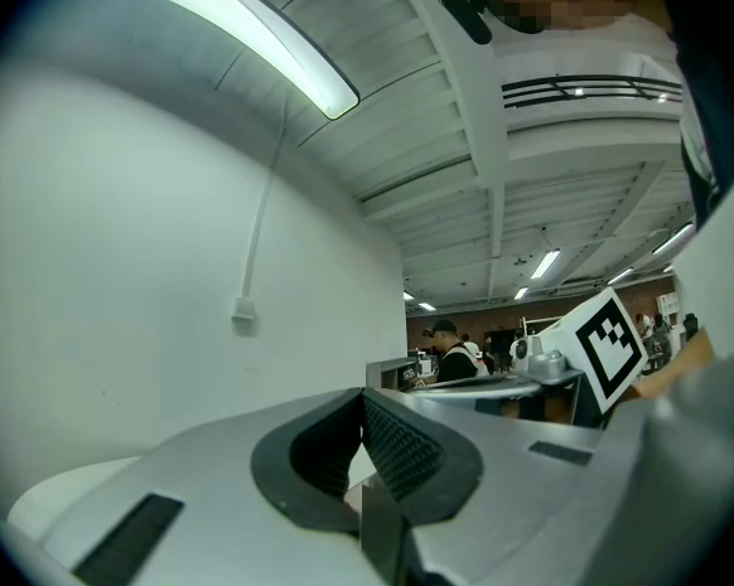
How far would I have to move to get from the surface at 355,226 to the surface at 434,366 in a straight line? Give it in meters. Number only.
3.67

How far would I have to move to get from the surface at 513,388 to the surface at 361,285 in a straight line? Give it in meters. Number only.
1.54

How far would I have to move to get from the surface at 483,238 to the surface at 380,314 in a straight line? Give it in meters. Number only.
1.98

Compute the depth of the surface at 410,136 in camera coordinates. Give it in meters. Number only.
1.15

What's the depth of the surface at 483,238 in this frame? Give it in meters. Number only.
2.49

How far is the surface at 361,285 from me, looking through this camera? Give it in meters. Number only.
1.62

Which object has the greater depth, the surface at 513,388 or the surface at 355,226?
surface at 355,226

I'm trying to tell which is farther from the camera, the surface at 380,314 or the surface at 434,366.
surface at 434,366

